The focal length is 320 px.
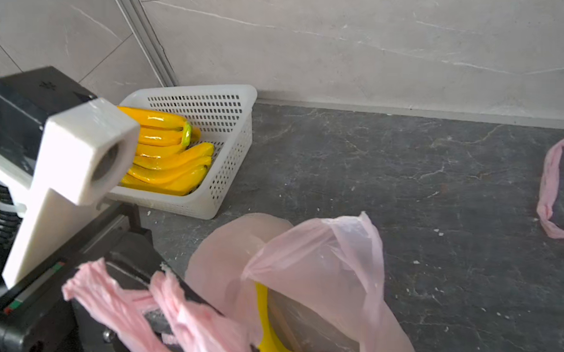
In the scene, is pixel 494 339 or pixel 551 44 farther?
pixel 551 44

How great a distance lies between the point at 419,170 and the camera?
0.522 meters

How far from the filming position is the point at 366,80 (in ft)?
2.075

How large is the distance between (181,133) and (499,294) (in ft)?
1.784

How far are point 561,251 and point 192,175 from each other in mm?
502

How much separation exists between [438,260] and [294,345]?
0.680ft

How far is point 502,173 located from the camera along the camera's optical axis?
486 millimetres

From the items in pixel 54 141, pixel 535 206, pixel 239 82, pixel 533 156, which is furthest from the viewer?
pixel 239 82

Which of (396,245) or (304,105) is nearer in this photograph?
(396,245)

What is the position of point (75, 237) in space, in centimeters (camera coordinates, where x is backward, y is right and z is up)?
(-16.0, -11.0, -3.0)

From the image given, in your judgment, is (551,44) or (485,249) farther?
(551,44)

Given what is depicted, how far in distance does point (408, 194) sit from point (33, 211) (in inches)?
18.70

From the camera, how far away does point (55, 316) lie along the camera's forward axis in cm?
12.6

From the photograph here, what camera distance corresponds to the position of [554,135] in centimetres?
50.6

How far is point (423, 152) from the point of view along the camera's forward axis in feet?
1.781

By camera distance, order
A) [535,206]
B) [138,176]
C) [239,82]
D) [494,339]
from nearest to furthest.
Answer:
[494,339] < [535,206] < [138,176] < [239,82]

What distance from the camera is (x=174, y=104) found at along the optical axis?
0.685 metres

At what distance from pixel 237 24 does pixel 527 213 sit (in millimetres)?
565

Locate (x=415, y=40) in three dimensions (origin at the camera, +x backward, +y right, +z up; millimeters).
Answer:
(-545, 206, 201)

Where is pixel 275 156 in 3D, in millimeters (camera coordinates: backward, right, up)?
(-620, -17, 35)

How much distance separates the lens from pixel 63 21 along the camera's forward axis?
620 millimetres

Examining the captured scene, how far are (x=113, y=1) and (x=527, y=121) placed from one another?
82.6 centimetres

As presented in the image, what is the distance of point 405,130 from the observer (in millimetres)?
581
